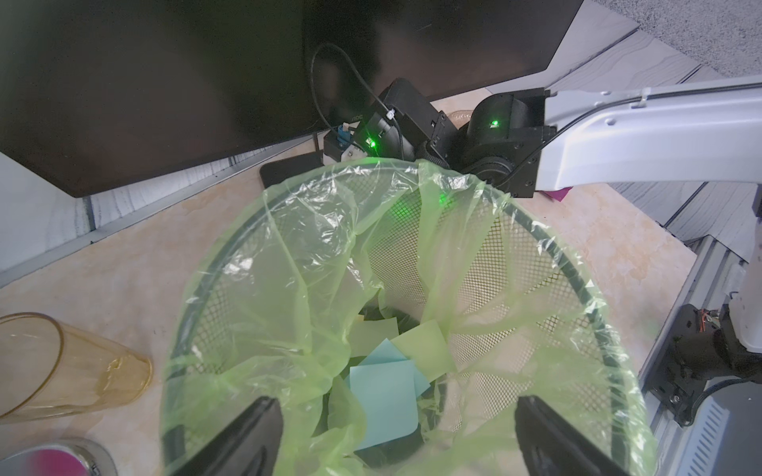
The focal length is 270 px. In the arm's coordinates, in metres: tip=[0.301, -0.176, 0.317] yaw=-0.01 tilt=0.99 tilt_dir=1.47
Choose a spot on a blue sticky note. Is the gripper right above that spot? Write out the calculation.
Blue sticky note: pixel (382, 387)
Going straight down, the gripper lands at: (355, 404)
Offset right in the image ≈ 0.025 m
Offset up in the image ≈ 0.014 m
Image right, in the arm's axes = (cos(yaw), sin(yaw)) = (cos(-0.01), sin(-0.01)) = (1.000, -0.010)
Image up, in the arm's axes = (-sin(yaw), cos(yaw)) = (0.010, 1.000)
Move = offset right * image right + offset up * image up = 0.025 * (1.000, -0.010) + 0.014 * (0.010, 1.000) = (0.025, 0.014) m
Goal = tip + move = (0.301, -0.176) + (0.025, 0.014) = (0.326, -0.162) m
Distance to move = sqrt(0.025^2 + 0.014^2) = 0.029 m
Lined up (within 0.02 m)? 0.029 >= 0.02, so no
